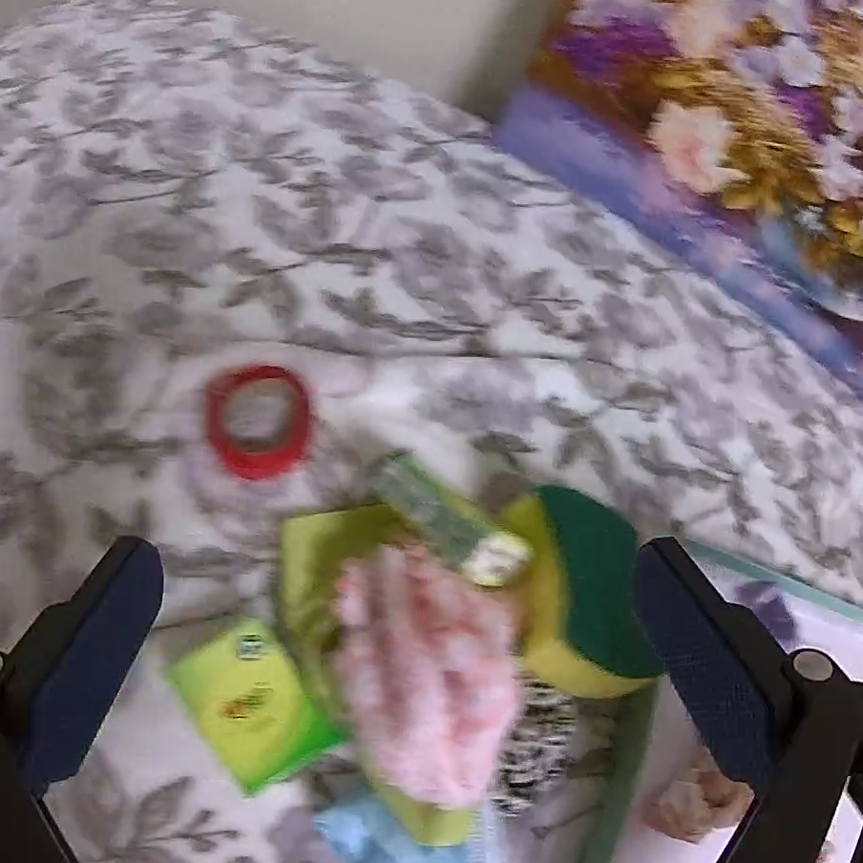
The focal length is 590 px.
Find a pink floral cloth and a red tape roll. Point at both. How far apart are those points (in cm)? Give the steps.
Pink floral cloth: pixel (424, 659), depth ≈ 19.6 cm
Red tape roll: pixel (260, 452), depth ≈ 28.4 cm
Offset in the image plane ≈ 10.1 cm
Depth offset = 28.4 − 19.6 = 8.8 cm
Distance = √(offset in the image plane² + depth offset²) = √(10.1² + 8.8²) = 13.4 cm
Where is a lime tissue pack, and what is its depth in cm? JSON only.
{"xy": [249, 706], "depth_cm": 20.0}
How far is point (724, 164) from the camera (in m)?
0.402
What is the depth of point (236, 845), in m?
0.184
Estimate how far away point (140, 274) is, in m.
0.321
